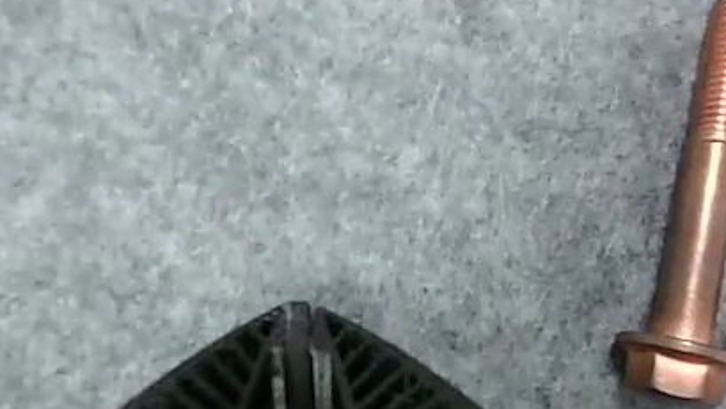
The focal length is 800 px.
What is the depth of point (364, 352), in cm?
11.4
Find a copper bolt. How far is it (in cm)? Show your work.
Pixel: (671, 360)
Endpoints: (676, 395), (698, 67)
Apparent span = sqrt((698 - 676)**2 + (395 - 67)**2) = 329 px
True span ~ 5.6 cm
Distance from the camera = focal length * true span / apparent span = 800 * 5.6 / 329 = 13.6 cm
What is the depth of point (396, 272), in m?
0.130
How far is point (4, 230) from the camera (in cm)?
12.1
